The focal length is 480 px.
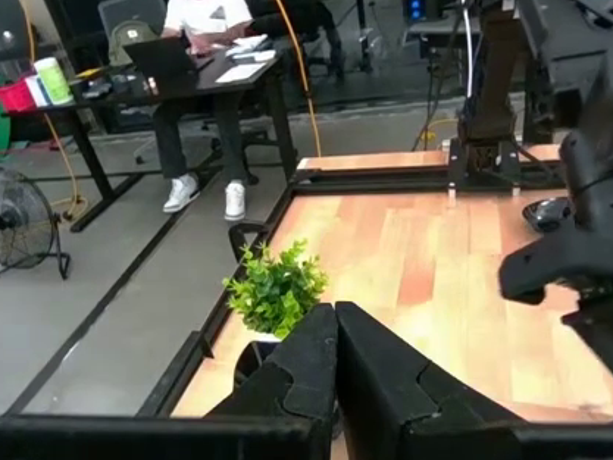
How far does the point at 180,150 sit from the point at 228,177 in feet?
1.06

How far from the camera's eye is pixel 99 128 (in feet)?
13.04

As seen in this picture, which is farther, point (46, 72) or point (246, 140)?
point (246, 140)

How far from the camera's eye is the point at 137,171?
3.18m

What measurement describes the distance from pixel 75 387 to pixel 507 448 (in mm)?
1874

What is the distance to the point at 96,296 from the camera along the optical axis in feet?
6.84

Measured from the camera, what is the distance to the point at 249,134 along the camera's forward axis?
9.694 ft

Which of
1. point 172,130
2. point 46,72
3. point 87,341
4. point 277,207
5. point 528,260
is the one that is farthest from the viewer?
point 172,130

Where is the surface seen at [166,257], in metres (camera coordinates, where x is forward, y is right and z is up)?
(2.253, -0.670, -0.134)

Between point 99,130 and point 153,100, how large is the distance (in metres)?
2.22

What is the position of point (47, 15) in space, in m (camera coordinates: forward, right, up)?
(3.423, -1.895, 1.570)

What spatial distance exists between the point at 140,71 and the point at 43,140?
2348mm

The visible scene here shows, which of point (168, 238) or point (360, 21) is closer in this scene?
point (168, 238)

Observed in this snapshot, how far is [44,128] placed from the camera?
401.7 centimetres

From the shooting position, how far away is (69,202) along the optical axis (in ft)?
9.74

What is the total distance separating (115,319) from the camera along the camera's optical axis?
192.1cm

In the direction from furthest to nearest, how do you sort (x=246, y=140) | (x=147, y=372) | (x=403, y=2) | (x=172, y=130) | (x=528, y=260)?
1. (x=403, y=2)
2. (x=246, y=140)
3. (x=172, y=130)
4. (x=147, y=372)
5. (x=528, y=260)

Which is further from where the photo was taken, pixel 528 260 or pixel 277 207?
pixel 277 207

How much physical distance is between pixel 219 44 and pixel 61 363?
166.1 centimetres

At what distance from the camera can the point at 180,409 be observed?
55.5 centimetres

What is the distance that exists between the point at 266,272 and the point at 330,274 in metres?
0.22

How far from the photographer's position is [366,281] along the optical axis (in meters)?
0.71

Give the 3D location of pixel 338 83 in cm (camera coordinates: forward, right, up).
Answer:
(370.4, 24.5, 113.0)
